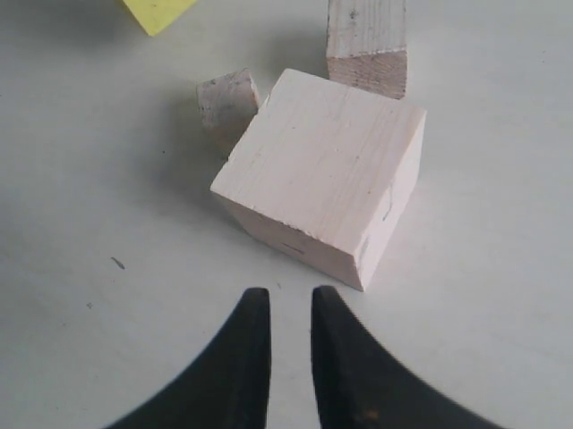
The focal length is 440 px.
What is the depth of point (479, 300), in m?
0.247
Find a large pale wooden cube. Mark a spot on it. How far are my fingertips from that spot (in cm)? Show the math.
Where the fingertips would meet: at (290, 321), depth ≈ 12.0 cm
Large pale wooden cube: at (319, 176), depth ≈ 21.1 cm
Forward = object depth - fingertip depth = 21.1 - 12.0 = 9.1 cm
Right of the fingertips ≈ 1.5 cm
Down from the fingertips ≈ -4.4 cm
Total distance = √(forward² + right² + down²) = √(9.1² + 1.5² + (-4.4)²) = 10.2 cm
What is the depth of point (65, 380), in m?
0.289
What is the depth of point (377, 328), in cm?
25.4
